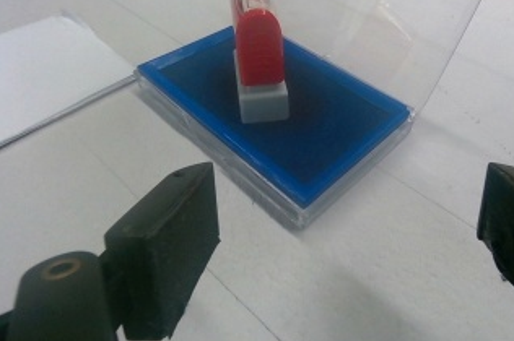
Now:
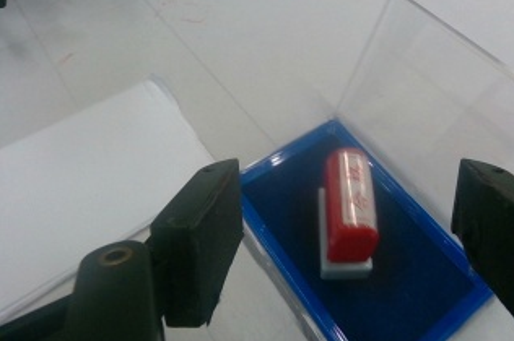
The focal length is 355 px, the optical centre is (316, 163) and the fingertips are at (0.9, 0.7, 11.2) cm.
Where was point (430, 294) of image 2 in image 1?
[349, 123]
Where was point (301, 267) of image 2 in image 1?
[223, 117]
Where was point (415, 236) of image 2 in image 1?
[331, 86]
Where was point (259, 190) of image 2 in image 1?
[176, 71]
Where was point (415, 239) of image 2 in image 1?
[331, 88]
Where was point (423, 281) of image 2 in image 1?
[342, 115]
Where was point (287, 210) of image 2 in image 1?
[205, 81]
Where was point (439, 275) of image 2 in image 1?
[357, 110]
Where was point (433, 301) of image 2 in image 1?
[352, 126]
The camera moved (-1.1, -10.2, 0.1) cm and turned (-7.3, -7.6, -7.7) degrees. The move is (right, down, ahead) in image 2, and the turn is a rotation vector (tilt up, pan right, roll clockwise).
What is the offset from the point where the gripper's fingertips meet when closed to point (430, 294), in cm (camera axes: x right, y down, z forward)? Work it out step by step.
In image 1: (349, 123)
Lens distortion: small
Without the rotation = (349, 123) rotated by (7.3, 7.6, 7.7) degrees = (407, 83)
Parallax in y = 83 - 294 = -211 px
Pixels from centre = 83 - 163 = -80 px
Depth = (focal length * move down - pixels from centre * move ahead) / parallax = (355 * (-10.2) - (-80) * 0.1) / (-211) = (-3621 - (-8)) / (-211) = -3613 / (-211) = 17.1 cm
Right of the camera = (x - centre x) * depth / focal length = (430 - 316) * 17.1 / 355 = 5.5 cm
Down from the camera = (y - centre y) * depth / focal length = (294 - 163) * 17.1 / 355 = 6.3 cm
From the fingertips = (right, down, depth) - fingertips = (5.5, 6.3, 17.1) - (0.9, 0.7, 11.2) = (4.6, 5.6, 5.9) cm
If I closed now, would that point be between the fingertips? no
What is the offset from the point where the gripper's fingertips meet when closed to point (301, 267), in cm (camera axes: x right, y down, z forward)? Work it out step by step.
In image 1: (223, 117)
Lens distortion: small
Without the rotation = (223, 117) rotated by (7.3, 7.6, 7.7) degrees = (280, 63)
Parallax in y = 63 - 267 = -204 px
Pixels from centre = 63 - 163 = -100 px
Depth = (focal length * move down - pixels from centre * move ahead) / parallax = (355 * (-10.2) - (-100) * 0.1) / (-204) = (-3621 - (-10)) / (-204) = -3611 / (-204) = 17.7 cm
Right of the camera = (x - centre x) * depth / focal length = (301 - 316) * 17.7 / 355 = -0.7 cm
Down from the camera = (y - centre y) * depth / focal length = (267 - 163) * 17.7 / 355 = 5.2 cm
From the fingertips = (right, down, depth) - fingertips = (-0.7, 5.2, 17.7) - (0.9, 0.7, 11.2) = (-1.6, 4.5, 6.5) cm
If I closed now, would that point be between the fingertips? no
